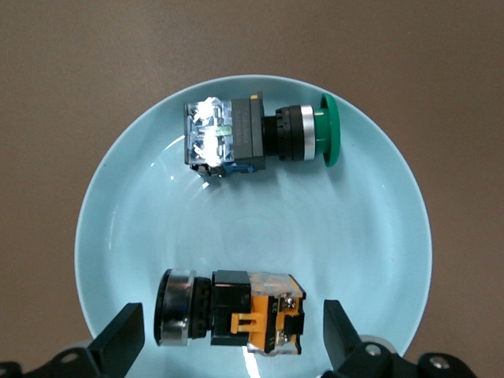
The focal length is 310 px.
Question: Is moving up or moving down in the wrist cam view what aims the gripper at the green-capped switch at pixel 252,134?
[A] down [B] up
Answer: [B]

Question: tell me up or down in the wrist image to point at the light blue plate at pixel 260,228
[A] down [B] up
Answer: [B]

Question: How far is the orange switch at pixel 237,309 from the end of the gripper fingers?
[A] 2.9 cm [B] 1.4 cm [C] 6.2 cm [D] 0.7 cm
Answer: [A]

